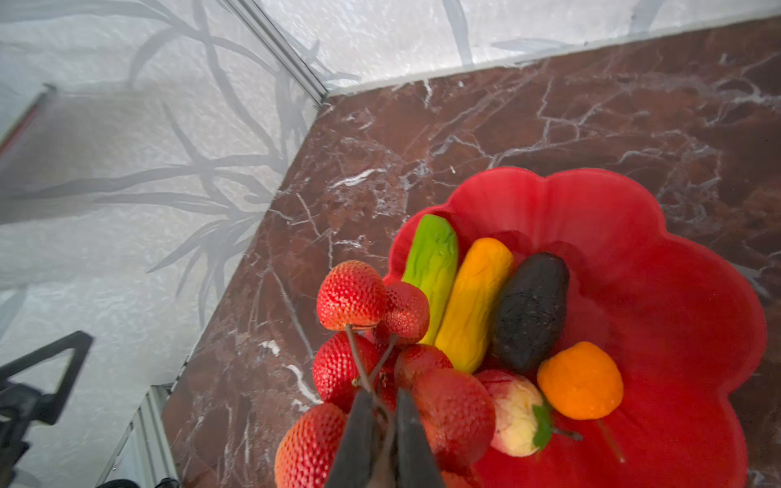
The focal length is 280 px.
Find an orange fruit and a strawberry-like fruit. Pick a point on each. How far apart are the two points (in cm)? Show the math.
Orange fruit: pixel (579, 378), depth: about 17.6 cm
Strawberry-like fruit: pixel (351, 295), depth: about 14.3 cm
Offset in the image plane: about 15.3 cm
Depth offset = 17.6 - 14.3 = 3.3 cm
Straight-line distance = sqrt(offset in the image plane^2 + depth offset^2) = sqrt(15.3^2 + 3.3^2) = 15.7 cm
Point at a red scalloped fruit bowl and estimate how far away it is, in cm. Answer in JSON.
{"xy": [660, 302], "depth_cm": 18.4}
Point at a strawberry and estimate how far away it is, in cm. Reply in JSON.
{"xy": [405, 321], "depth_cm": 15.3}
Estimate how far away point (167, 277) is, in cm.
56.8
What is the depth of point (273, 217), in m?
0.57
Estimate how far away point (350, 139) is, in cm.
51.6
